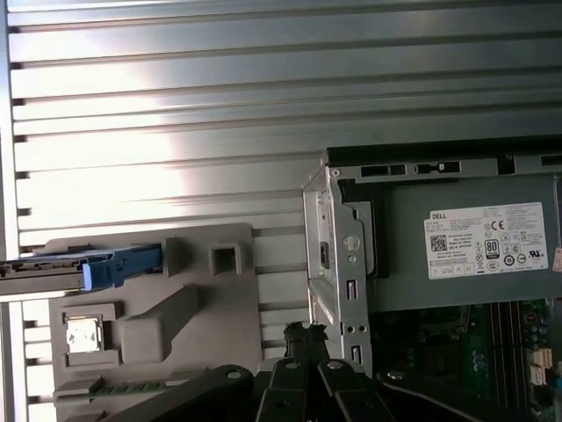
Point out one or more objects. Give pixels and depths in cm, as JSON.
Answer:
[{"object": "disk", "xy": [53, 269], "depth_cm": 21.5}, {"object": "fixture", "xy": [210, 300], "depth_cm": 36.4}]

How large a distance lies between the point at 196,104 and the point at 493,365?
1.359 ft

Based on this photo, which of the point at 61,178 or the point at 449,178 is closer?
the point at 449,178

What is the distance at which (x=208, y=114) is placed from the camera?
0.38 metres

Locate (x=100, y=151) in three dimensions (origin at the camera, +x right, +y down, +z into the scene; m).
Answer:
(-0.195, -0.069, 0.373)

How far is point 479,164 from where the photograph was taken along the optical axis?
0.21 meters

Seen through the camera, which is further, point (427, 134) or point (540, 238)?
point (427, 134)

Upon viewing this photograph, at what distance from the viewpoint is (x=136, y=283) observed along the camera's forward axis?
0.36 metres

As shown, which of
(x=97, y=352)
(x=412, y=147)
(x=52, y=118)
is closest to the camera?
(x=412, y=147)

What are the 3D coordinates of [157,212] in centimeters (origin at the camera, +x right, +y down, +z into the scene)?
(-13.2, -0.3, 37.1)

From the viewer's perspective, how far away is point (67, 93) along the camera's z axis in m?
0.37

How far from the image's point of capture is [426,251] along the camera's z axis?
21.6 cm

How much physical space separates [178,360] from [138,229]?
0.475 ft

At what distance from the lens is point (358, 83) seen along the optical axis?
0.38 metres

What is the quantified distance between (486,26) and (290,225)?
31.1 cm

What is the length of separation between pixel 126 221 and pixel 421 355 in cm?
33.7

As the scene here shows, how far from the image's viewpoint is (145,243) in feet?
1.20

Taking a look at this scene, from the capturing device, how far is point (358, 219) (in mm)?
202
